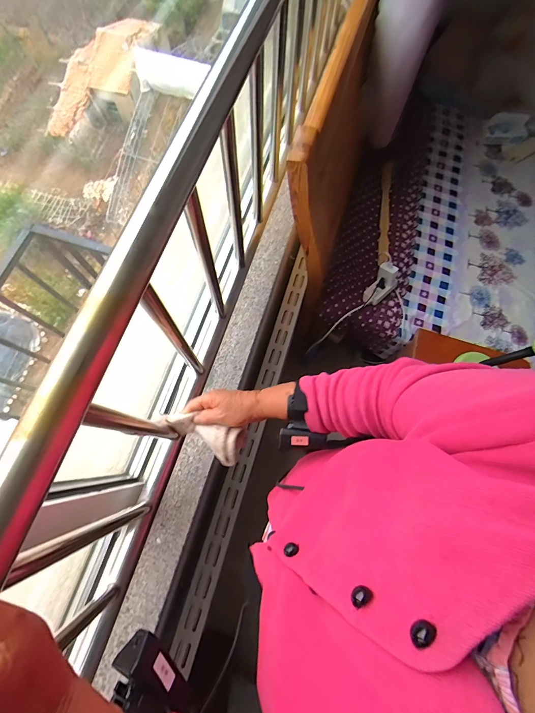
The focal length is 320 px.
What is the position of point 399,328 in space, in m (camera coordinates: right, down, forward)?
(0.433, -0.091, 1.061)

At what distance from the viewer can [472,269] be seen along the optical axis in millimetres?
1152

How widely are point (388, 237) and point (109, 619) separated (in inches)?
50.63

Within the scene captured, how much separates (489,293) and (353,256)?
490mm

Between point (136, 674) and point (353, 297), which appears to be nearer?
point (136, 674)

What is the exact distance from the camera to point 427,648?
169 millimetres

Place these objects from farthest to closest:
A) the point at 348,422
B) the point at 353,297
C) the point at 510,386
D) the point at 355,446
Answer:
the point at 353,297
the point at 348,422
the point at 355,446
the point at 510,386

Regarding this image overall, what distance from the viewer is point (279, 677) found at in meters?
0.243

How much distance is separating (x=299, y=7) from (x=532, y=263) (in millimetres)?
1116

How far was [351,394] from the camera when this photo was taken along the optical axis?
424 mm

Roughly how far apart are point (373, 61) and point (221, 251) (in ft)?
2.284

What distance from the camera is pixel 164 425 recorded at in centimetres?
51.9

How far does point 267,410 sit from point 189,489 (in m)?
0.309

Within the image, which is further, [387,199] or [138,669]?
[387,199]

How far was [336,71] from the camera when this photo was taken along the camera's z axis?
741 mm

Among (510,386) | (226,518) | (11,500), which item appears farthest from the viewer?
(226,518)

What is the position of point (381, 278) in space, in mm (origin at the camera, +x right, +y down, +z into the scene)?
(369, -253, 1052)

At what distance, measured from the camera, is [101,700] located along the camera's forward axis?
0.222 meters

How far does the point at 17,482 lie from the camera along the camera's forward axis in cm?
21.8

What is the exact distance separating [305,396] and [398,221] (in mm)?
1023

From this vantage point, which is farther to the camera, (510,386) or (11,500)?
(510,386)

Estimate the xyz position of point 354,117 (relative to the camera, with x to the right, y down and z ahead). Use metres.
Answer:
(0.275, -0.754, 1.024)

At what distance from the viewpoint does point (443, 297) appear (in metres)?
1.105
